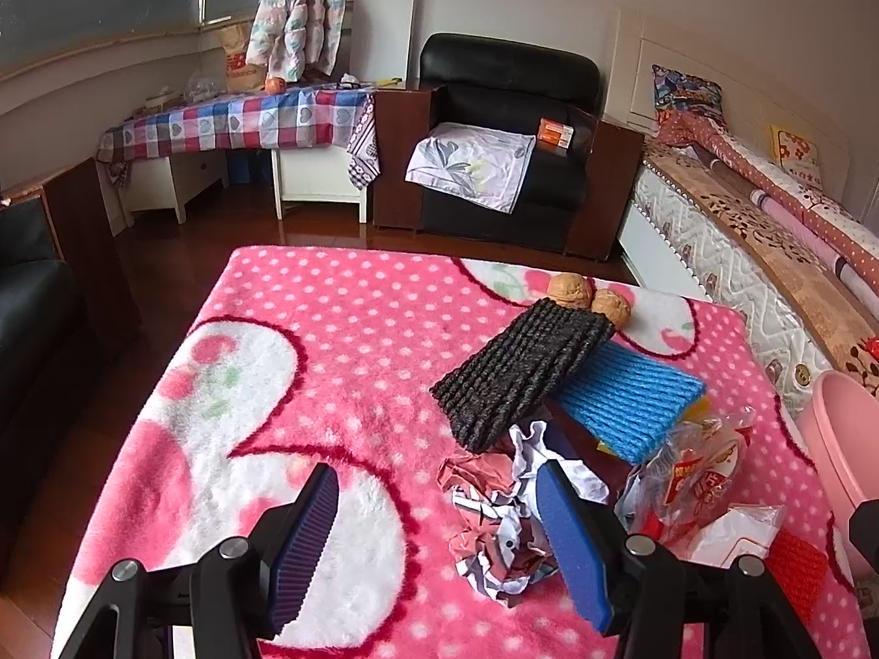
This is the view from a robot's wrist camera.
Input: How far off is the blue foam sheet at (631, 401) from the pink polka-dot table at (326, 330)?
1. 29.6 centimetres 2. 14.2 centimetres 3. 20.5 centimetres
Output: 3. 20.5 centimetres
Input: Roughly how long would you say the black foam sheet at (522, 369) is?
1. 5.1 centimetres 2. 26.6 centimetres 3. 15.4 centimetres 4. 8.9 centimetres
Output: 4. 8.9 centimetres
